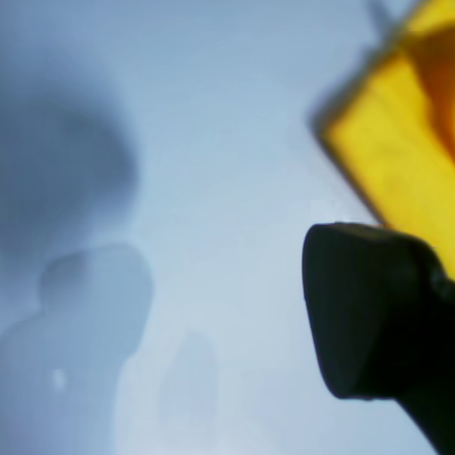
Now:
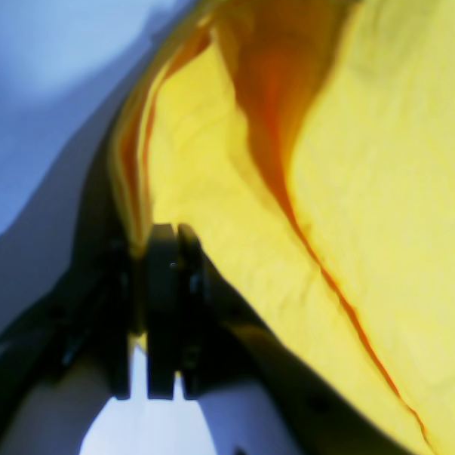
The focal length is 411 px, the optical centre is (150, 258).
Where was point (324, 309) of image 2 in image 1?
out of view
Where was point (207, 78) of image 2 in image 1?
[389, 88]
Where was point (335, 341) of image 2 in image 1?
out of view
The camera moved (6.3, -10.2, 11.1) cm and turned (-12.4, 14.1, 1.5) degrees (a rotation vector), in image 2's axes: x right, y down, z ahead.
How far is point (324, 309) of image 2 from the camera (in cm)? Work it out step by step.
Match in image 1: out of view, so can't triangulate
Depth by eye ~ 18.1 cm
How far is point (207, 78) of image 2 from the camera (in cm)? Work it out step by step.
Match in image 1: (389, 88)
Lens distortion: small
Without the rotation = (389, 88) rotated by (12.4, -14.1, -1.5) degrees = (282, -7)
Disparity in y = -7 - 78 = -85 px
Pixels from centre = -7 - 258 = -265 px
Depth = (focal length * move down - pixels from centre * move ahead) / disparity = (411 * (-10.2) - (-265) * 11.1) / (-85) = (-4192.2 - (-2941.5)) / (-85) = -1250.7 / (-85) = 14.7 cm
